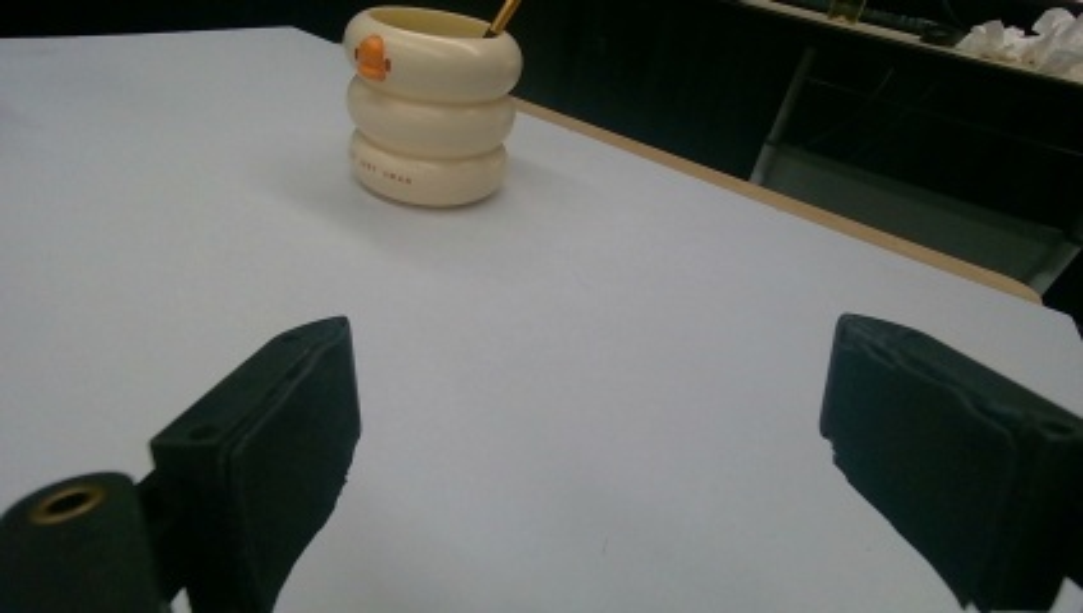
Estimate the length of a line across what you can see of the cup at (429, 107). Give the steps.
True size ≈ 9.7 cm
Edge pixels: (348, 101), (514, 114)
Size in the image = √((514 - 348)² + (114 - 101)²) = 167 px
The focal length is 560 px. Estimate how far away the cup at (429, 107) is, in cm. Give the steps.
Distance from the camera = focal length · true size / size in the image = 560 · 9.7 / 167 = 32.5 cm
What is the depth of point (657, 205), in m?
0.41
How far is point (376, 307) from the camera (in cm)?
25.9
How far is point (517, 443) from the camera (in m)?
0.21
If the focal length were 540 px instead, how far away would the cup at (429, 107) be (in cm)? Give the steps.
Distance from the camera = focal length · true size / size in the image = 540 · 9.7 / 167 = 31.4 cm
